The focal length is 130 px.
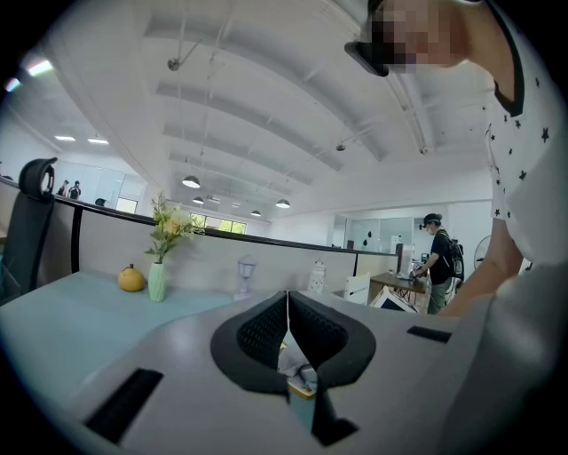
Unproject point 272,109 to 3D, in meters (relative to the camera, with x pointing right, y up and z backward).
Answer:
(-0.294, 2.555, -2.397)

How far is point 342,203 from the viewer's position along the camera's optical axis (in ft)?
13.514

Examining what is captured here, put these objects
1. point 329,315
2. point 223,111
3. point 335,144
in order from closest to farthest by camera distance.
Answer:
point 329,315
point 223,111
point 335,144

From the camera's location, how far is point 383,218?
438.7cm

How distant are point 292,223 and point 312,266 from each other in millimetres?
4939

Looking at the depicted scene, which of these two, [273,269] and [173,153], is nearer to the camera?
[273,269]

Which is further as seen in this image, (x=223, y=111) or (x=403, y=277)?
(x=223, y=111)

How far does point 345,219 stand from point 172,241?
5.829 m

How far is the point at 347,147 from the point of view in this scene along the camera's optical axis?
3075mm

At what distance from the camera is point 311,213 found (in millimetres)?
5197

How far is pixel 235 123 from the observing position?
277.4 centimetres

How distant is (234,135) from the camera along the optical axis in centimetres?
323.7

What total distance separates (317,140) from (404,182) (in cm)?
249.3

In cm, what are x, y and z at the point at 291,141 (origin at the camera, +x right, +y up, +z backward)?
(15.9, 219.2, -315.1)

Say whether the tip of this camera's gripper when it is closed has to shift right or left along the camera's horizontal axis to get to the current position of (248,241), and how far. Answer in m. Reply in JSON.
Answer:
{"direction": "left", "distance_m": 0.182}

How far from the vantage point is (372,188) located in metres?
3.326

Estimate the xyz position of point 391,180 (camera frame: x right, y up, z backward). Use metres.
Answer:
(2.767, 1.179, -2.863)

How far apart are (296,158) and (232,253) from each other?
421.8 centimetres

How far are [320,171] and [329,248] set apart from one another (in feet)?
13.801

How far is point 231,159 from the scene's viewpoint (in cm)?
413.7

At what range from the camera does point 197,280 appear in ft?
1.569

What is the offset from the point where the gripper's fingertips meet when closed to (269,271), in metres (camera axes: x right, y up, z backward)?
(-0.089, -0.176, -0.546)

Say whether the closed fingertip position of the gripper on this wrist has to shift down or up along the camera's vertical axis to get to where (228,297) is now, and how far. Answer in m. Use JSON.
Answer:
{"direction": "down", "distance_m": 0.233}

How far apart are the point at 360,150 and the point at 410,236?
3247 mm

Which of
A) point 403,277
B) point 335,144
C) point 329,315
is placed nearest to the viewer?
point 329,315

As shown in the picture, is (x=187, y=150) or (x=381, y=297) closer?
(x=381, y=297)

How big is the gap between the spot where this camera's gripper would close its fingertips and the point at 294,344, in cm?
30.1
